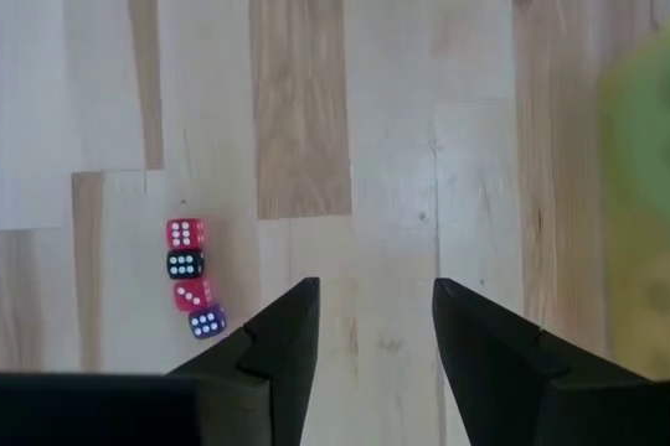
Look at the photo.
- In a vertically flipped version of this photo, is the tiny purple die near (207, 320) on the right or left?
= left
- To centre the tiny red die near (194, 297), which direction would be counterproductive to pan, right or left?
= right
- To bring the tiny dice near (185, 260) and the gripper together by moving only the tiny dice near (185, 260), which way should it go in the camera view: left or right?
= right
